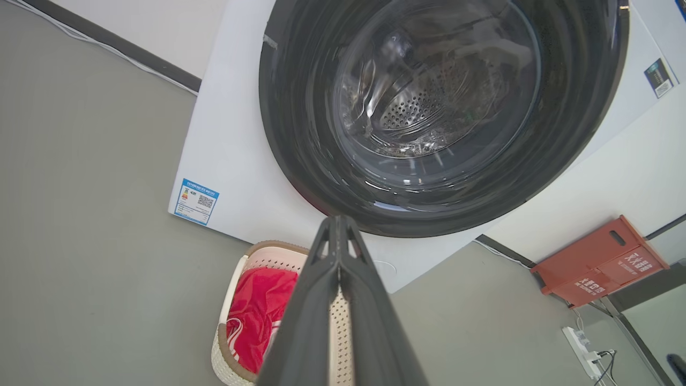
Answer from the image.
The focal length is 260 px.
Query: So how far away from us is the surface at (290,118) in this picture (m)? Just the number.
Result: 0.379
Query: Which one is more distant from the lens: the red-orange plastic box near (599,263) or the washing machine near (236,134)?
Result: red-orange plastic box
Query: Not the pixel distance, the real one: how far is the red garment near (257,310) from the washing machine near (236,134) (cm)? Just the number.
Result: 29.5
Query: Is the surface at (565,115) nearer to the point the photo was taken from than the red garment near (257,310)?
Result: Yes.
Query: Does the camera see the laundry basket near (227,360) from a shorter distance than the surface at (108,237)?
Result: Yes.
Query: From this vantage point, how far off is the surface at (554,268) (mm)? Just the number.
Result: 1297
